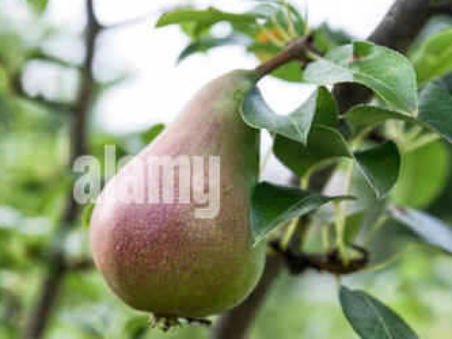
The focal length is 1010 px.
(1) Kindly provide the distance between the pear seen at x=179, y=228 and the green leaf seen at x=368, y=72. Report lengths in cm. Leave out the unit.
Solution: 8.7
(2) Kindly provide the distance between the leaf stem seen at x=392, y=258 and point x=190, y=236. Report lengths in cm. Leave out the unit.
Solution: 14.6
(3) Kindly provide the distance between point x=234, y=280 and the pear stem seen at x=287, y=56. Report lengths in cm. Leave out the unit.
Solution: 10.2
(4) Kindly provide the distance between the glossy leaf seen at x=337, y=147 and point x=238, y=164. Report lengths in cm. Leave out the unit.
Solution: 3.8
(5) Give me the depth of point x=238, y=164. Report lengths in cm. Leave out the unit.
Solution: 38.5
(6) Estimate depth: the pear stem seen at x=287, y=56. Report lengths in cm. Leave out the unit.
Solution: 41.4
